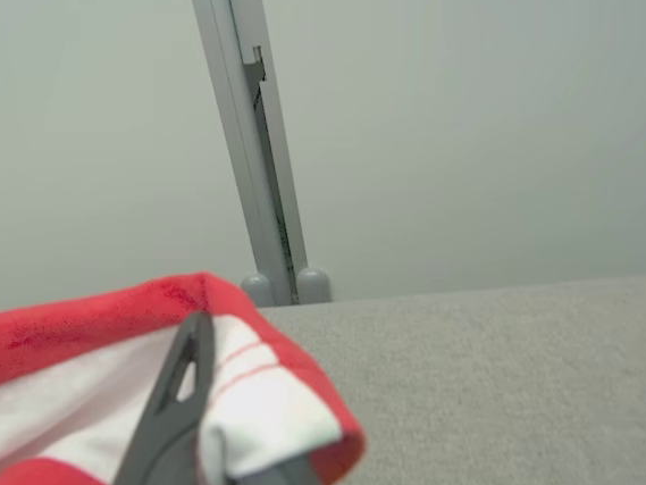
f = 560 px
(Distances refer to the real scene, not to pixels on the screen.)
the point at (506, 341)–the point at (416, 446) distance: 97 mm
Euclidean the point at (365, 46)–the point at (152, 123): 236 mm
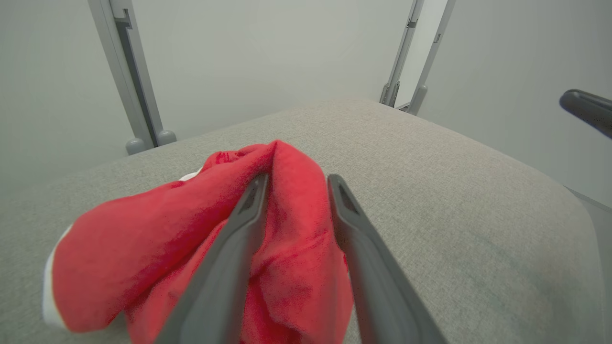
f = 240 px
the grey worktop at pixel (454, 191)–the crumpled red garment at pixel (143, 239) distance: 316 mm
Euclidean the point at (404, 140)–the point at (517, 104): 549 mm
